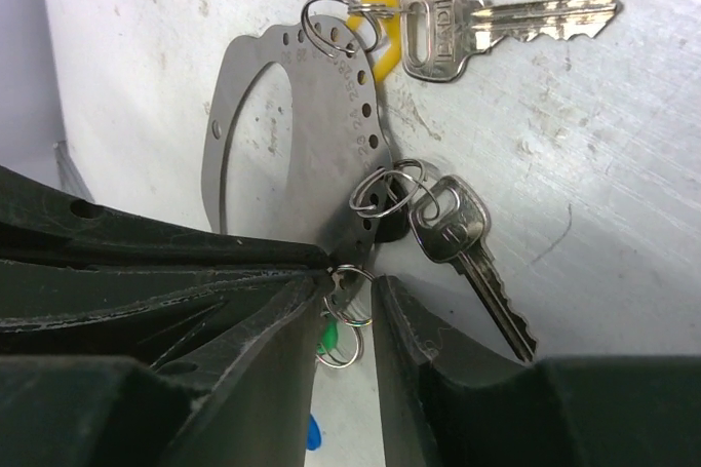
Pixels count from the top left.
I'm trying to figure out where the bare silver key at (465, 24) is compared to the tips of the gripper fingers. Can you give me x, y, z in millimetres? The axes follow the camera: x right, y down, z forward. Answer: 30, -68, -42
